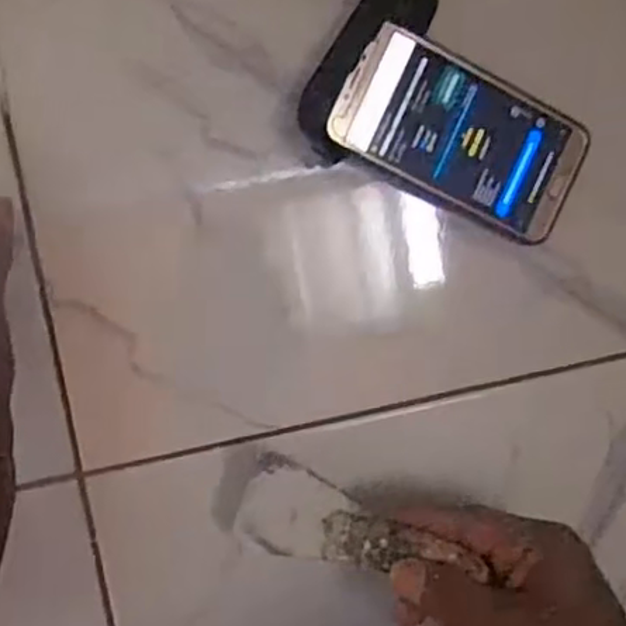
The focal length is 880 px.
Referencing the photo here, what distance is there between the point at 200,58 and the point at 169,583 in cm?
29.8

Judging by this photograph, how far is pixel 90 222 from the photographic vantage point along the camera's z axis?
492mm

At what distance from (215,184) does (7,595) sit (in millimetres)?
258

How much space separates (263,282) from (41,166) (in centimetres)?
13.8

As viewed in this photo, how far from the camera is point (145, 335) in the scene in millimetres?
498

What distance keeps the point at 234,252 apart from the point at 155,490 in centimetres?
14.3

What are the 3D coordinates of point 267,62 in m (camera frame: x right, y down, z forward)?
(-0.025, -0.141, 0.491)

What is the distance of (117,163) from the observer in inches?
19.35

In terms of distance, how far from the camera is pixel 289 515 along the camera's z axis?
0.471 metres

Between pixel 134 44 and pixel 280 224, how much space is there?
0.129 m

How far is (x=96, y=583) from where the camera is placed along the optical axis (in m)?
0.507

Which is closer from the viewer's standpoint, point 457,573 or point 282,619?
point 457,573

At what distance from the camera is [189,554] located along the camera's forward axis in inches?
19.97

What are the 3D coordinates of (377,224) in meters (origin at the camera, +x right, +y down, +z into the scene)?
(0.037, -0.051, 0.503)

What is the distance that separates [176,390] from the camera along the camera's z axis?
1.649 ft

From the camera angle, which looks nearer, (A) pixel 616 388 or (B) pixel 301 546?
(B) pixel 301 546

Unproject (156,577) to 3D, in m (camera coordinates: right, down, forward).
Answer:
(-0.089, 0.150, 0.508)

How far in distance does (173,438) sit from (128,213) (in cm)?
13.0

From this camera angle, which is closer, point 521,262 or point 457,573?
point 457,573

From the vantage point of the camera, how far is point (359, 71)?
0.478 m

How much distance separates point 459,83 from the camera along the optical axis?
0.493m
